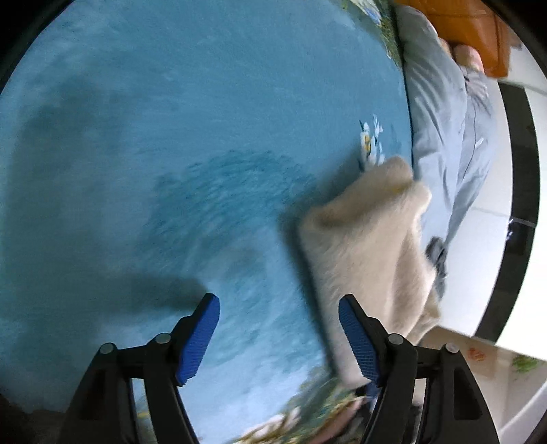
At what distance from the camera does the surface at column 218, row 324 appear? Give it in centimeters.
13.8cm
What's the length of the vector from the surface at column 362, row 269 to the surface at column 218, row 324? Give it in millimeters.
125mm
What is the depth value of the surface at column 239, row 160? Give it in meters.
0.123m
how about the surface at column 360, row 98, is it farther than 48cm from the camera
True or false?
False
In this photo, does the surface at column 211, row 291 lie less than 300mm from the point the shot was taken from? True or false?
True
